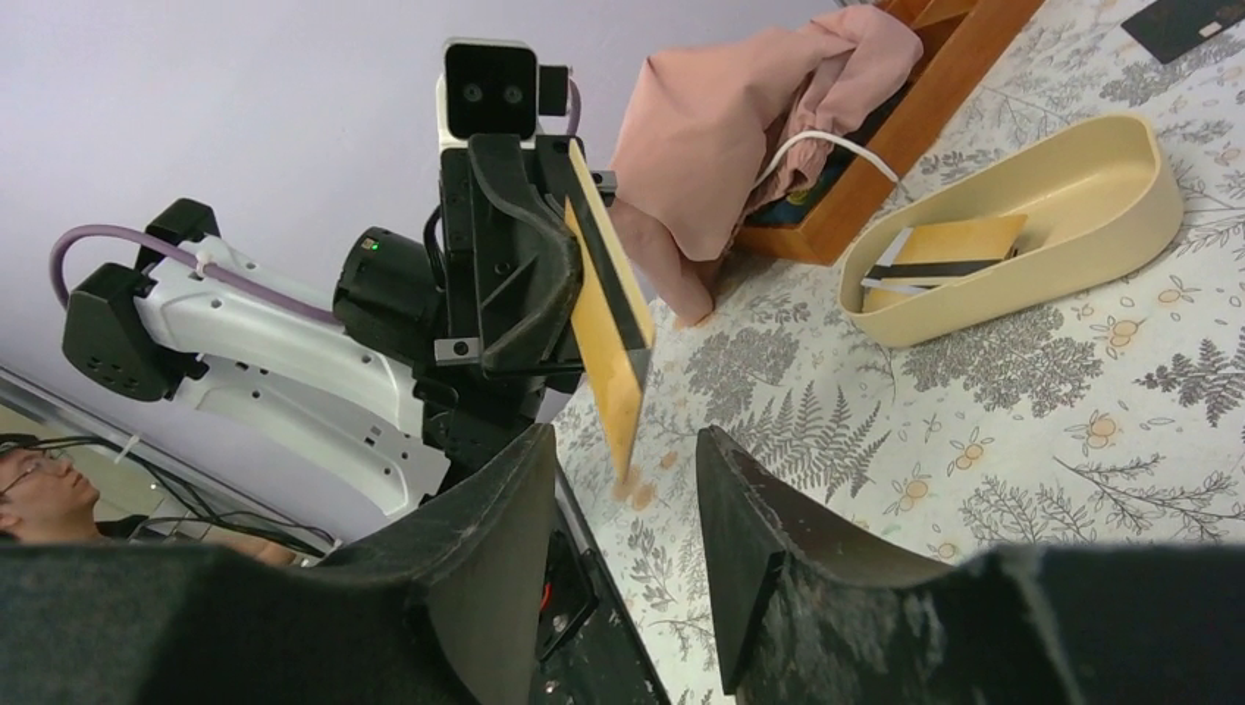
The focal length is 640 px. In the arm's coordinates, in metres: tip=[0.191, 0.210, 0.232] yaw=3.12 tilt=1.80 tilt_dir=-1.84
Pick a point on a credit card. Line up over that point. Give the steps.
Credit card: at (611, 319)
Spot straight below the gripper: below the image
Error right in the image: about 0.009 m
Error up in the image: about 0.030 m
Image right, in the arm's axes = (cos(yaw), sin(yaw)) = (cos(3.12), sin(3.12)) = (-1.000, 0.022)
Image up, in the arm's axes = (-sin(yaw), cos(yaw)) = (-0.022, -1.000)
Move = error right * image right + error up * image up = 0.009 * (-1.000, 0.022) + 0.030 * (-0.022, -1.000) = (-0.010, -0.030) m
Target = tip + move = (0.191, 0.210) + (-0.010, -0.030) = (0.181, 0.180) m
Length of the move = sqrt((-0.010)^2 + (-0.030)^2) = 0.032 m
Lined up to begin with (within 0.02 m)? 0.032 >= 0.02, so no
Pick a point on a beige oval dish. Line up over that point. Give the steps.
Beige oval dish: at (1091, 187)
Spot straight below the gripper: below the image
Error right in the image: about 0.184 m
Error up in the image: about 0.267 m
Image right, in the arm's axes = (cos(yaw), sin(yaw)) = (cos(3.12), sin(3.12)) = (-1.000, 0.022)
Image up, in the arm's axes = (-sin(yaw), cos(yaw)) = (-0.022, -1.000)
Move = error right * image right + error up * image up = 0.184 * (-1.000, 0.022) + 0.267 * (-0.022, -1.000) = (-0.190, -0.263) m
Target = tip + move = (0.191, 0.210) + (-0.190, -0.263) = (0.001, -0.053) m
Length of the move = sqrt((-0.190)^2 + (-0.263)^2) = 0.324 m
Lined up to begin with (within 0.02 m)? 0.324 >= 0.02, so no
